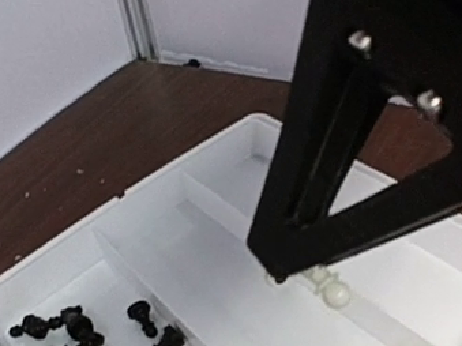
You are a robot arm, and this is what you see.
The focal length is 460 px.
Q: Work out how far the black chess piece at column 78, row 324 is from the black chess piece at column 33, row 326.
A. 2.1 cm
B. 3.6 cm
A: B
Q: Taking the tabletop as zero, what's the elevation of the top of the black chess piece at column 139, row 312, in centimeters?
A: 1.5 cm.
